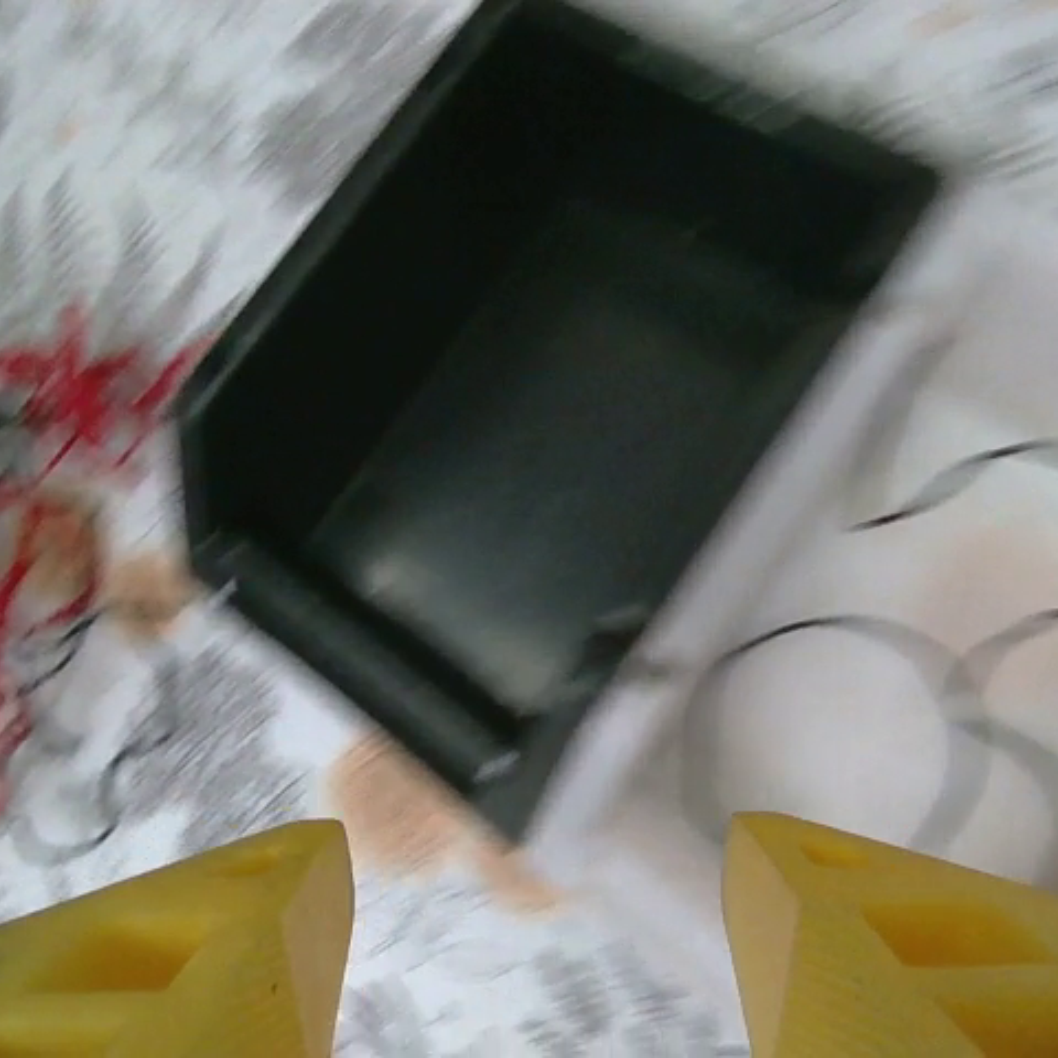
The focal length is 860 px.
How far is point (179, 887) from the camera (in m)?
0.07
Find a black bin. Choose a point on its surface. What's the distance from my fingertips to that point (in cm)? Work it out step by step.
Where the fingertips would meet: pixel (537, 856), depth: about 9.3 cm
Black bin: pixel (479, 419), depth: about 26.6 cm
Ahead = object depth - fingertip depth = 26.6 - 9.3 = 17.3 cm
Right of the fingertips: about -1.6 cm
Down from the fingertips: about -6.9 cm
Total distance = sqrt(ahead^2 + right^2 + down^2) = sqrt(17.3^2 + (-1.6)^2 + (-6.9)^2) = 18.7 cm
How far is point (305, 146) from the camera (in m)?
0.30
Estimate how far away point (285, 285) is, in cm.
20.0
